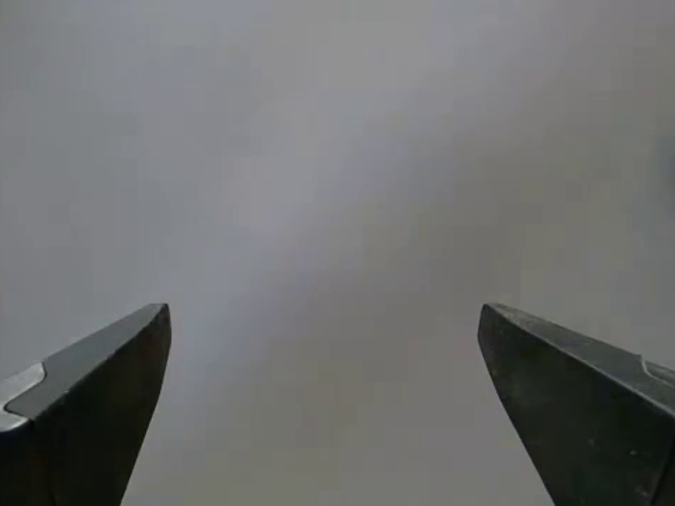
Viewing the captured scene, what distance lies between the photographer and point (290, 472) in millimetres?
203

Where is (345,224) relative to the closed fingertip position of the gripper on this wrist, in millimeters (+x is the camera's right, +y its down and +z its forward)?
(3, -31, 92)

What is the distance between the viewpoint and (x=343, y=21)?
0.668 feet

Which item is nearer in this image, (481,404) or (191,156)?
(481,404)

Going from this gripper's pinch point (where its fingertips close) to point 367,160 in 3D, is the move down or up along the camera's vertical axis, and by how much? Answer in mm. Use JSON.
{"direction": "up", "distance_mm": 58}

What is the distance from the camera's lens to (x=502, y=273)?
0.191 metres

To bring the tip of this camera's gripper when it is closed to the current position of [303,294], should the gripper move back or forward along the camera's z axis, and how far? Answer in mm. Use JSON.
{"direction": "forward", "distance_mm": 95}

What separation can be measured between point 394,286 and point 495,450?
7.7 centimetres

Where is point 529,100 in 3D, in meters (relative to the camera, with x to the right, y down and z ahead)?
(0.076, -0.061, 0.190)

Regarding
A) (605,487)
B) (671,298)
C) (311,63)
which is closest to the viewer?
(605,487)

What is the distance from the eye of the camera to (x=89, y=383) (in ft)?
0.223

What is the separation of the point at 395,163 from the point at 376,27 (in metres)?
0.061

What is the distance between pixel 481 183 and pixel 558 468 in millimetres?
127

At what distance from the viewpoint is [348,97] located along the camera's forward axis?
0.665ft

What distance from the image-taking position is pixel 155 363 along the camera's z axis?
0.094 m

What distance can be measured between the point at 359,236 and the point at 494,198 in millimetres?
56

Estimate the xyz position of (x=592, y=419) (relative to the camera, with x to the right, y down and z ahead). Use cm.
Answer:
(4.1, 2.7, 7.8)

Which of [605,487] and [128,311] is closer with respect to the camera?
[605,487]

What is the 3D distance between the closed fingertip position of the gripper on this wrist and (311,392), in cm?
10.3

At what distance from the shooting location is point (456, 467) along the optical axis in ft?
0.630

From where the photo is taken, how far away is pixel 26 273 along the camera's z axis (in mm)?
230

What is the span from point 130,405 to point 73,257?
0.175 metres

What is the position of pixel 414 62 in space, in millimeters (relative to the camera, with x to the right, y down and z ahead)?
(32, -81, 198)

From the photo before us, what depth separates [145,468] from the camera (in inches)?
8.49

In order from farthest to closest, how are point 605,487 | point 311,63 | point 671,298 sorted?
1. point 311,63
2. point 671,298
3. point 605,487

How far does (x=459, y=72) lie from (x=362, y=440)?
0.526ft

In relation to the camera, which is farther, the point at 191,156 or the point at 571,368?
the point at 191,156
